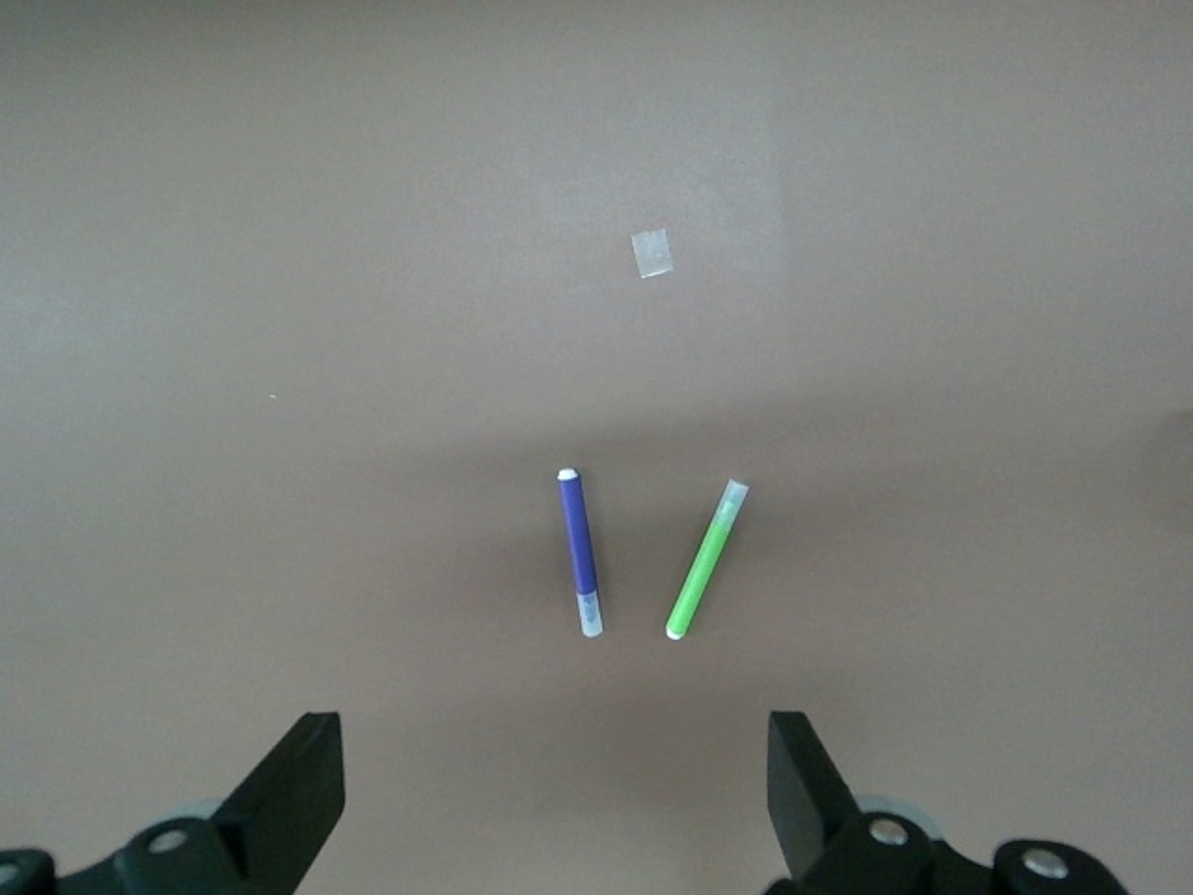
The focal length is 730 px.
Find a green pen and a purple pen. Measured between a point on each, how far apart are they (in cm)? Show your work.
Green pen: at (709, 558), depth ≈ 54.6 cm
Purple pen: at (580, 552), depth ≈ 55.3 cm
Difference in the image plane ≈ 9.7 cm
Depth difference = 55.3 - 54.6 = 0.7 cm
Total distance = √(difference in the image plane² + depth difference²) = √(9.7² + 0.7²) = 9.7 cm
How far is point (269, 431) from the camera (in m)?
0.56
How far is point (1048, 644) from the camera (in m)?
0.55
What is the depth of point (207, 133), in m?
0.51
